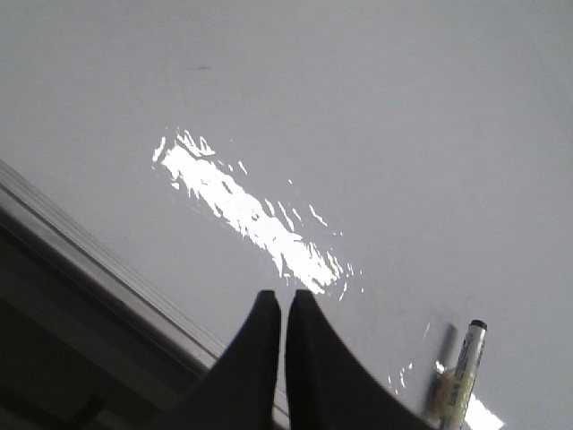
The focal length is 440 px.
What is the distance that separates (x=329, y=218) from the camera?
13.01 inches

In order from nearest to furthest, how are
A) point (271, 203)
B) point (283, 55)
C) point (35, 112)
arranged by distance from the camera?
point (35, 112) < point (271, 203) < point (283, 55)

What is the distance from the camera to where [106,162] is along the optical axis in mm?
245

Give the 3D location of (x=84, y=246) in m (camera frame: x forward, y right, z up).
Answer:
(0.231, -0.105, -0.026)

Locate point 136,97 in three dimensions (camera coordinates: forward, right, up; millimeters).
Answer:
(260, -88, 59)

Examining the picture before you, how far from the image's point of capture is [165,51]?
275mm

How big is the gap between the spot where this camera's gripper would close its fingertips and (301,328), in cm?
2.5

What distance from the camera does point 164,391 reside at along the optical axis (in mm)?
260

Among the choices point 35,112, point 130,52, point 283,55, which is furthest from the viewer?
point 283,55

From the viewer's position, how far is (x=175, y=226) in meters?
0.26

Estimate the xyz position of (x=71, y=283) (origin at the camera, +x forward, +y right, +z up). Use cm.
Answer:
(23.0, -11.2, -4.4)

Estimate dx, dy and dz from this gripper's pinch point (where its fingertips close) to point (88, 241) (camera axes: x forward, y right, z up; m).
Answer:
(0.117, -0.104, 0.010)

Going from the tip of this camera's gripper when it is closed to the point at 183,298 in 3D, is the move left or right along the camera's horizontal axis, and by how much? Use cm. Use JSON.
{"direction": "left", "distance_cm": 6.0}

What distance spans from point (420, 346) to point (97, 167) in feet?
0.92

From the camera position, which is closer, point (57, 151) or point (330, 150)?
point (57, 151)

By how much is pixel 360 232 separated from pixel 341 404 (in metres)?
0.28

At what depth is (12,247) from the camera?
21.9cm

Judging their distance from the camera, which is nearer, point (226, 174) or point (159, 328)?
point (159, 328)

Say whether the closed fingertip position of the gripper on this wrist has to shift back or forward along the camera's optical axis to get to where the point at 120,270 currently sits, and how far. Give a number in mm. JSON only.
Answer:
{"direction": "forward", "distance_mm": 123}

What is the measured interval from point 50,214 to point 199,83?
0.392 ft

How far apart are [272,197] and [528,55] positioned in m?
0.44

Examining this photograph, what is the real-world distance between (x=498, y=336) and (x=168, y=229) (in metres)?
0.34

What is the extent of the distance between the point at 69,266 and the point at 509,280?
413 millimetres

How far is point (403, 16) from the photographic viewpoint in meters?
0.42

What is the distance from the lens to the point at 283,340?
0.321 feet

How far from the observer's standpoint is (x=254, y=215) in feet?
0.96

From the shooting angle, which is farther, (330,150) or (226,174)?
(330,150)
